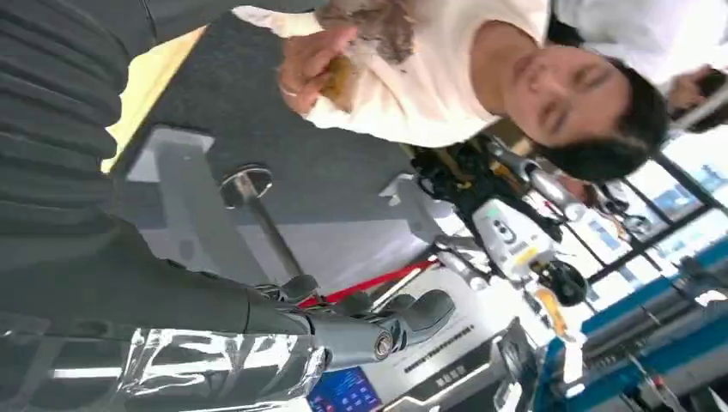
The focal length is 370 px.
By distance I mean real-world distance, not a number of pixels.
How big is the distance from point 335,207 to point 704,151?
4755 millimetres

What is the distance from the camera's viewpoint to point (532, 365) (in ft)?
14.940

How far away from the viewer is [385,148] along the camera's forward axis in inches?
109.30

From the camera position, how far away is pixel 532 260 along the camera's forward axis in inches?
69.05

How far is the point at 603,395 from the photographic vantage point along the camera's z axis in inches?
132.13

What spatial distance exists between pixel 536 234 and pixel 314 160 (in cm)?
136.0

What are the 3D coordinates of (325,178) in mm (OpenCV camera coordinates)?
(-275, -211, 2633)

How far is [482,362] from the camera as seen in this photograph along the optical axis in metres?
5.964

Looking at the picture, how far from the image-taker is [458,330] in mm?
6180

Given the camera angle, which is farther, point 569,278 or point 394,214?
point 394,214

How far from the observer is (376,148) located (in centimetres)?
267.3

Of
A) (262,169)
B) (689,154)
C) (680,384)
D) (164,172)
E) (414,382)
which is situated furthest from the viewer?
(414,382)

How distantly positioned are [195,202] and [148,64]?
105.0 cm

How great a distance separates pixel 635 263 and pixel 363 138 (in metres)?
4.462

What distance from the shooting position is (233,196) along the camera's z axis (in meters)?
2.173

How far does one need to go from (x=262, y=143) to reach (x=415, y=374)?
218.28 inches

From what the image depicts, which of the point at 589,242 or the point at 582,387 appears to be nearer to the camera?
the point at 582,387

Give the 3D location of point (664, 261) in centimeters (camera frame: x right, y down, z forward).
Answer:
(374.8, 65.9, 460.1)

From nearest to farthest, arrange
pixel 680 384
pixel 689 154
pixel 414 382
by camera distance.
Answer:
pixel 680 384 < pixel 689 154 < pixel 414 382

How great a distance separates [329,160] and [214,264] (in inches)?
48.61

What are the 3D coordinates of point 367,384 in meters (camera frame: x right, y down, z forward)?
(0.040, 3.108, 6.553)

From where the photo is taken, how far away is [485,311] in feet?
19.983
